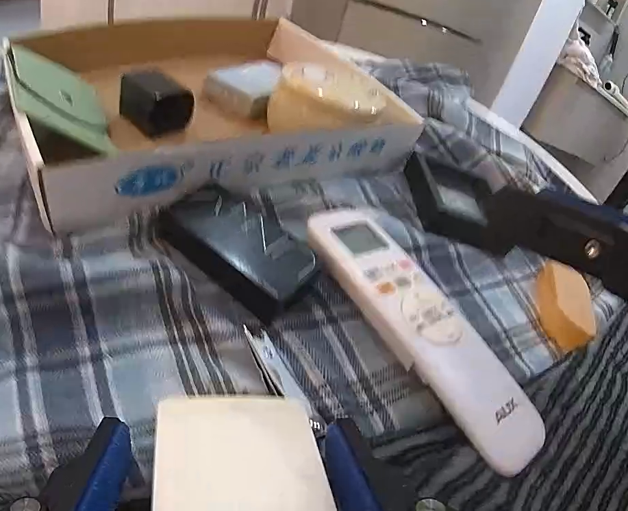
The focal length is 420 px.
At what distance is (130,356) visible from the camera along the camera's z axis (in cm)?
13.7

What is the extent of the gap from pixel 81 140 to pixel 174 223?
0.243 ft

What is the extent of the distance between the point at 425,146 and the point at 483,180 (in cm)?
6.5

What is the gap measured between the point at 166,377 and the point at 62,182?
8.7 cm

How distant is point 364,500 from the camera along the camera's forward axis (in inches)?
3.08

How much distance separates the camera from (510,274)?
0.835ft

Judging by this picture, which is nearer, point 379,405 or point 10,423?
point 10,423

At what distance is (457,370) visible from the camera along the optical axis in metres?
0.153

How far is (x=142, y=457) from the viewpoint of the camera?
4.44 inches

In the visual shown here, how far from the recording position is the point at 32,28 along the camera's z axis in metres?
2.195

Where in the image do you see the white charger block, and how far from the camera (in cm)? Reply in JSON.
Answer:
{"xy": [240, 482], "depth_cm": 8.9}

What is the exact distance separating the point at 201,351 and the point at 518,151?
33.9 centimetres

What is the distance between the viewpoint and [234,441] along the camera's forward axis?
102mm

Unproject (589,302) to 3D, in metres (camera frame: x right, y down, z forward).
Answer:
(0.188, 0.023, 0.239)

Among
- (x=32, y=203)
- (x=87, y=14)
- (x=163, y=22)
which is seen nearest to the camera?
(x=32, y=203)

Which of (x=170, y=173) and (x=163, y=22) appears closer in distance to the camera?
(x=170, y=173)

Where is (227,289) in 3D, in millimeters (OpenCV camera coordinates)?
(-35, 13, 167)

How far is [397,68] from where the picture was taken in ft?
1.410
